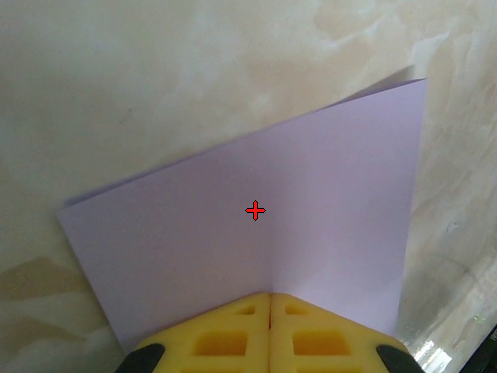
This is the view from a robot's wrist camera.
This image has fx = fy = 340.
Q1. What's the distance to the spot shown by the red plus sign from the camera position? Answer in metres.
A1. 0.079

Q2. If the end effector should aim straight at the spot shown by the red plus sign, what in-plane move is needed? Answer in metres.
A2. left by 0.003; up by 0.032

